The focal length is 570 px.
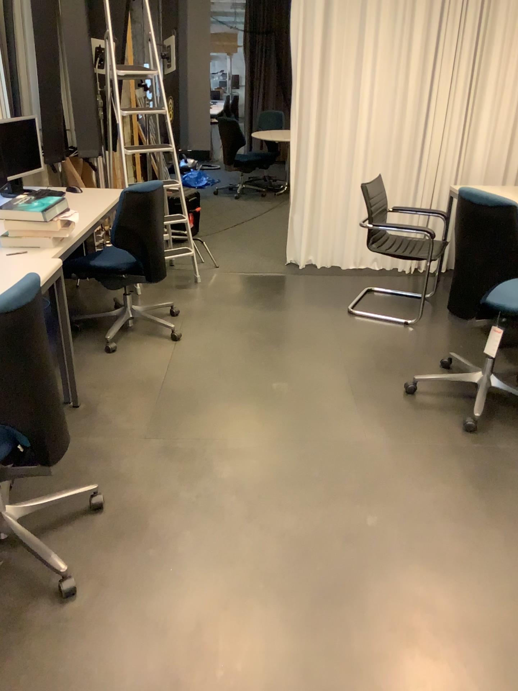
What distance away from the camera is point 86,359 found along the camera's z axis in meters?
3.14

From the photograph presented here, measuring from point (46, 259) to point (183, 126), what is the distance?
7.12ft

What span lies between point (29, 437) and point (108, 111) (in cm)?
292

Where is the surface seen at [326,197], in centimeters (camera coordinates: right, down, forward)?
(54, -111, 452)

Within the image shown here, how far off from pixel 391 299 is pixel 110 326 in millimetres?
1978

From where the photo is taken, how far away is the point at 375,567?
6.15 ft

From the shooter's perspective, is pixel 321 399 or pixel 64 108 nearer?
pixel 321 399

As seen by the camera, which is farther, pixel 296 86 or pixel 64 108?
pixel 296 86

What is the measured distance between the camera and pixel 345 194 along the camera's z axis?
450 centimetres

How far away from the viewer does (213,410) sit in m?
2.75

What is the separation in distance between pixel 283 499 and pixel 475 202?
1464 mm

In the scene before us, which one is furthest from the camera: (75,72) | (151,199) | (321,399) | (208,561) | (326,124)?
(326,124)

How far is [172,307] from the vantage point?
3.88 m

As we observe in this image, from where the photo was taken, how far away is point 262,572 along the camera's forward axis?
1843 mm

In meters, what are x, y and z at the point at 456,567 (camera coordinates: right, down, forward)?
(0.65, 0.75, 1.88)

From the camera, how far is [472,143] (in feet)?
14.1

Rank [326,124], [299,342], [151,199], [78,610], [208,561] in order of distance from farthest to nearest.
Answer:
[326,124], [299,342], [151,199], [208,561], [78,610]

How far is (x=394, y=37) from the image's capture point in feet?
13.4

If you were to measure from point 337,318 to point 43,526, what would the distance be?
92.0 inches

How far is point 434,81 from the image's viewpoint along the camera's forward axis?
4.16 meters

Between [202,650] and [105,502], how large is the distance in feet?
2.38

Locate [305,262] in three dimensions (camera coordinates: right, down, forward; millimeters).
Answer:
(389, -630, 4734)

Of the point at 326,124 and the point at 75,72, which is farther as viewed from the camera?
the point at 326,124
